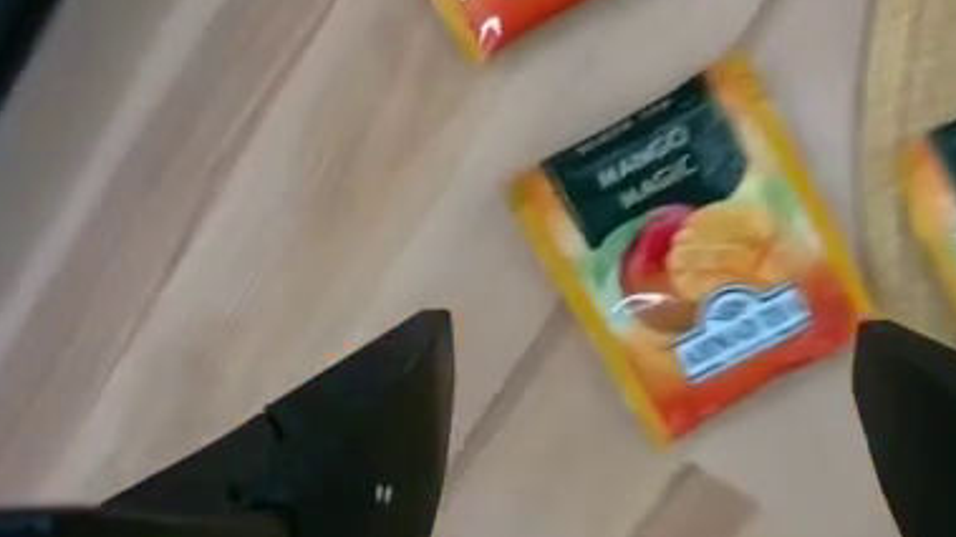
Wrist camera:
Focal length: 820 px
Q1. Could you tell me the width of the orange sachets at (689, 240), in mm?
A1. Approximately 63 mm.

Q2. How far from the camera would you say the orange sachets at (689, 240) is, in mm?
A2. Approximately 193 mm.

